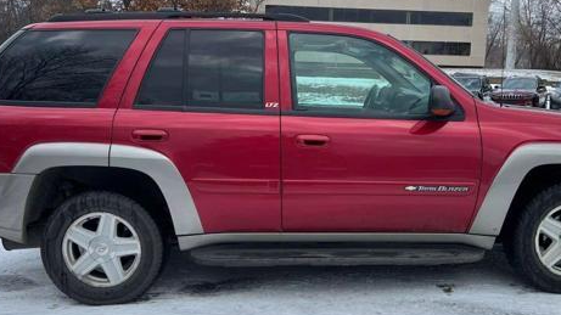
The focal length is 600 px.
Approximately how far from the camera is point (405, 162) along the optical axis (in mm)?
3803

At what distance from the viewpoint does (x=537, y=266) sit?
3.97m

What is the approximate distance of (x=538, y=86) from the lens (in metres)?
25.9

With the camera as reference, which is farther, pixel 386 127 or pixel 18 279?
pixel 18 279

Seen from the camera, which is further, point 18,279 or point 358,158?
point 18,279

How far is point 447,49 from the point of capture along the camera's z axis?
259 feet

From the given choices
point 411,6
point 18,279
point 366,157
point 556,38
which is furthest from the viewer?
point 411,6

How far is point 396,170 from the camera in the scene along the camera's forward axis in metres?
3.81

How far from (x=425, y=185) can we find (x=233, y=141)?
1.26 m

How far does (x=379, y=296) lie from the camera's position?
4.07m

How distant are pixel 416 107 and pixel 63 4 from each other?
25914mm

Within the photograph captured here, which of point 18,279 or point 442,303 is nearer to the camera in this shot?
point 442,303

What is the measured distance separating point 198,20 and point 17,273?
2458 millimetres

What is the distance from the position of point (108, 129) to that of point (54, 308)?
1.26 meters

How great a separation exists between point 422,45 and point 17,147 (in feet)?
260

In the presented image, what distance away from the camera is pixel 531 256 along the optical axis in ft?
13.0

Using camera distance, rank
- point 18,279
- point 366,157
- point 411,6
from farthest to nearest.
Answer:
point 411,6 > point 18,279 > point 366,157

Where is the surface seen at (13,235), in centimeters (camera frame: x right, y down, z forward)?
(-173, 51, 402)

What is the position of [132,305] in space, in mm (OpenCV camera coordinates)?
(-982, 986, 4019)

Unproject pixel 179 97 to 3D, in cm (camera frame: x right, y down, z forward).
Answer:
(-65, -38, 394)

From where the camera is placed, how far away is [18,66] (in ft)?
13.4

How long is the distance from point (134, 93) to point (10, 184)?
98cm

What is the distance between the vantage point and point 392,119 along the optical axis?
3.86 m
